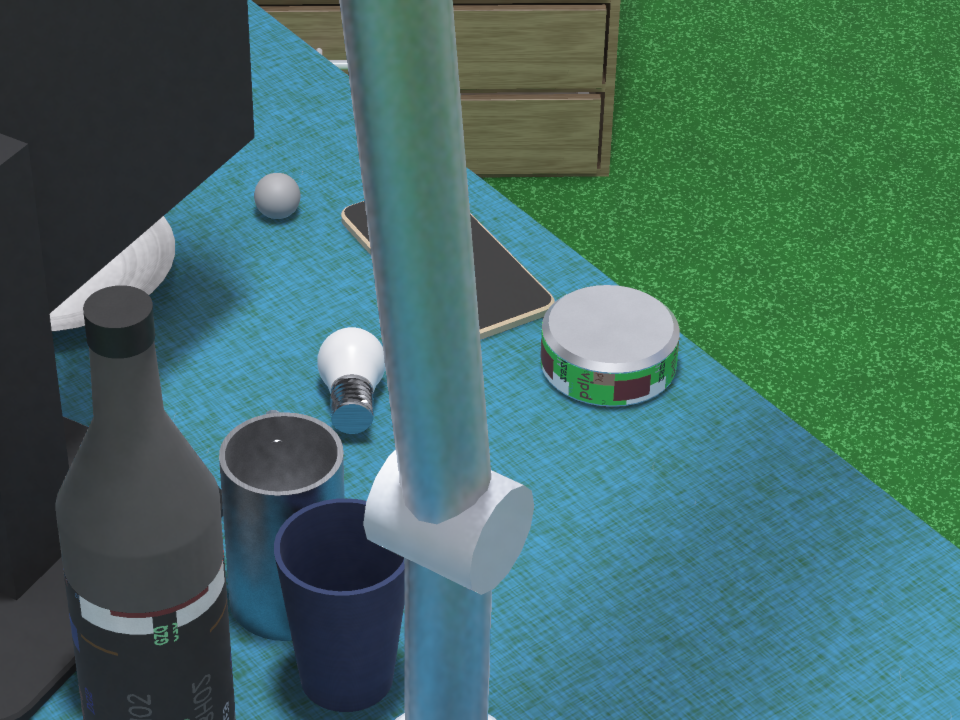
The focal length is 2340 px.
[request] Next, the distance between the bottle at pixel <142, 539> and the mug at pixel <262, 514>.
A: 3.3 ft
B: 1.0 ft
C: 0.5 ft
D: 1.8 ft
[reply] C
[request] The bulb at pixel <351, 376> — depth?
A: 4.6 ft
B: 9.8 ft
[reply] A
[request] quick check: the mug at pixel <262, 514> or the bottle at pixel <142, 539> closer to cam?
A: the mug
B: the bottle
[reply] B
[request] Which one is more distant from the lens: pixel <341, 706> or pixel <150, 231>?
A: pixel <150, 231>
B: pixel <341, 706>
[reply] A
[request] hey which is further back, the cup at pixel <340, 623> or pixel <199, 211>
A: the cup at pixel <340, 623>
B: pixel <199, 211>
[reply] B
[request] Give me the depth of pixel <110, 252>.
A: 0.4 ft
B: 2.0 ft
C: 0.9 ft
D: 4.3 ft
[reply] D
